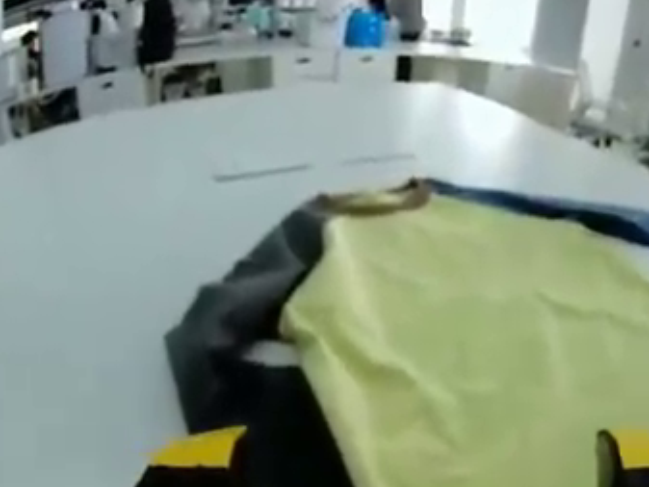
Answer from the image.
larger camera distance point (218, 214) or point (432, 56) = point (432, 56)
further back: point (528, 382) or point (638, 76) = point (638, 76)
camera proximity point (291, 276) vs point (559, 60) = point (291, 276)
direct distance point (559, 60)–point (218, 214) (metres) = 4.2
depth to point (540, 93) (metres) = 2.9
